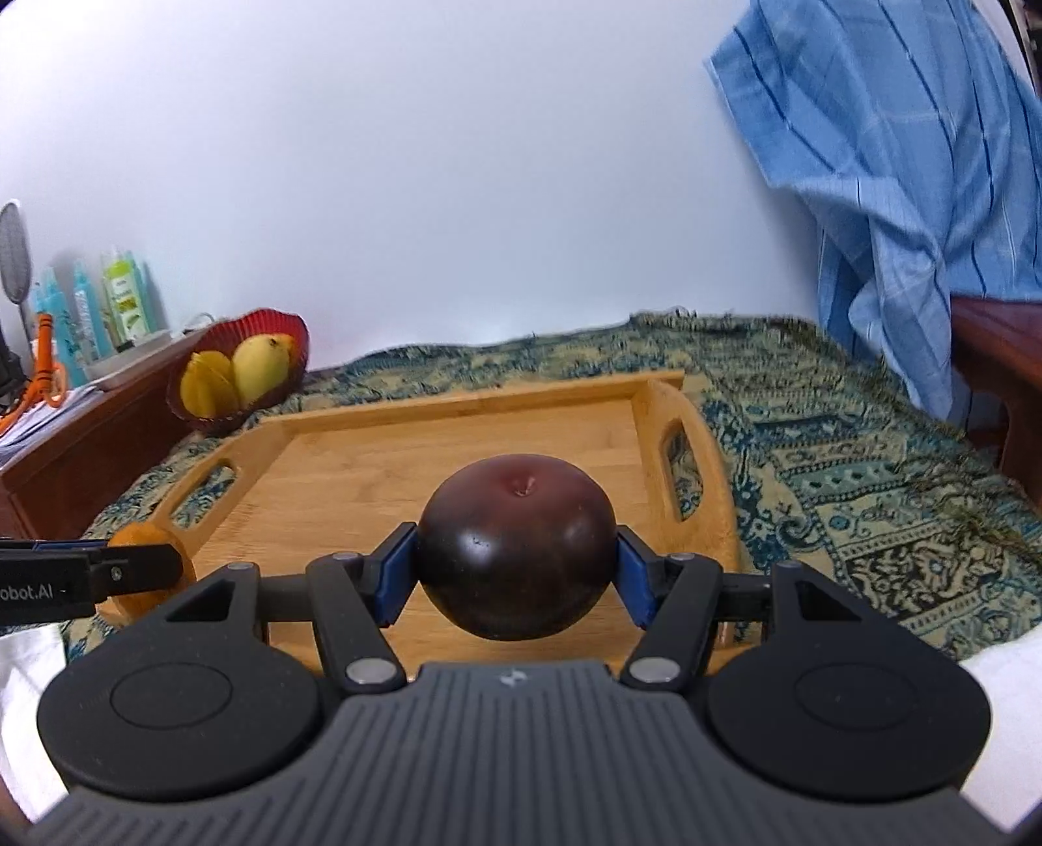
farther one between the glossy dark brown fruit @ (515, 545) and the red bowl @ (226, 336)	The red bowl.
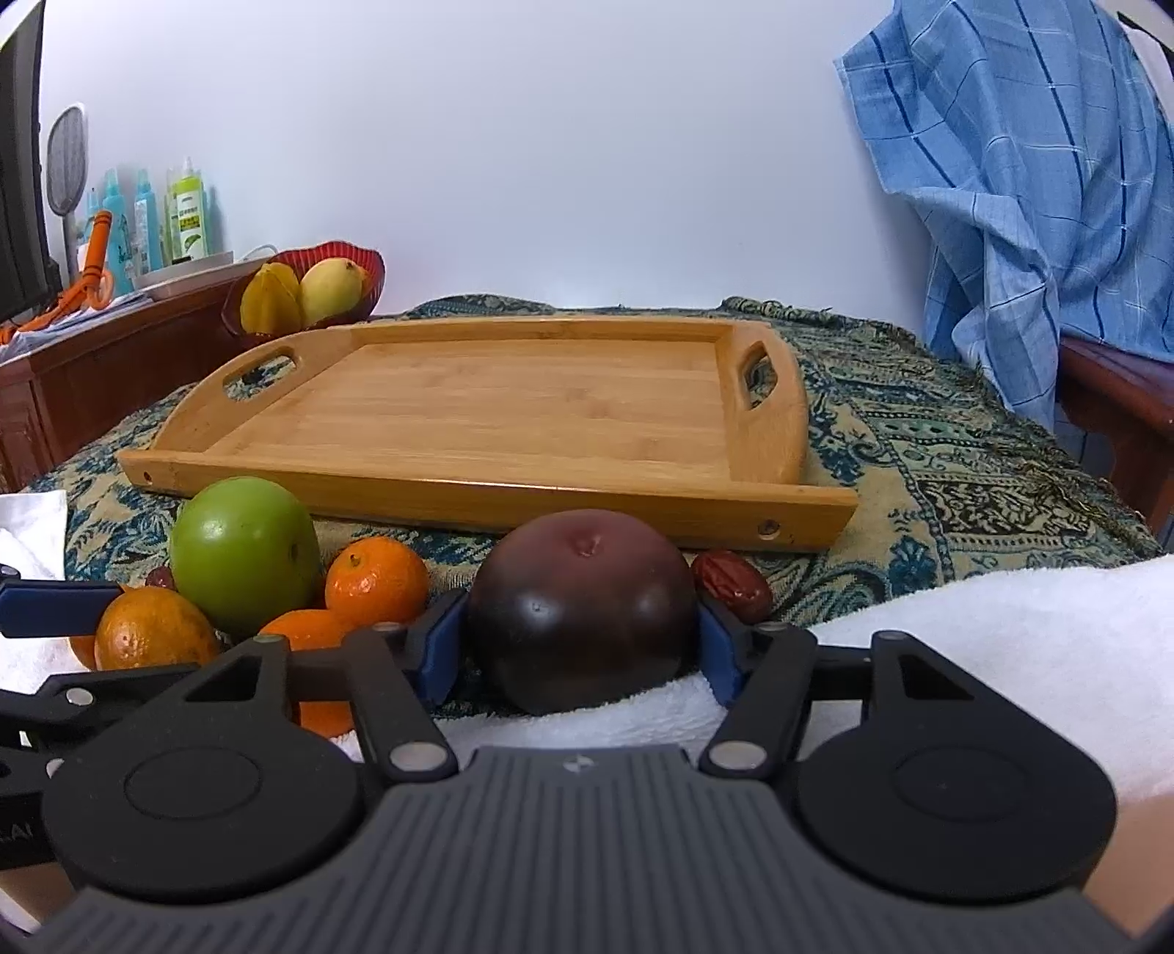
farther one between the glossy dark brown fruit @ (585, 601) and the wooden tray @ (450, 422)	The wooden tray.
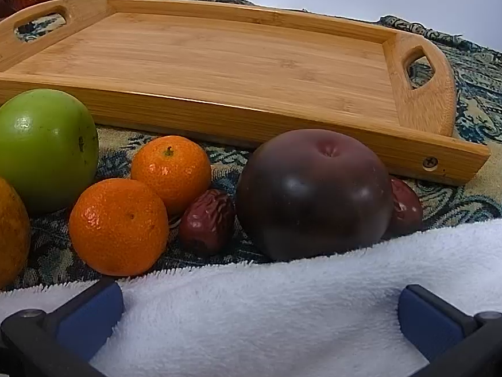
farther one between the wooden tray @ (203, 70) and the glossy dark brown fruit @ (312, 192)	The wooden tray.
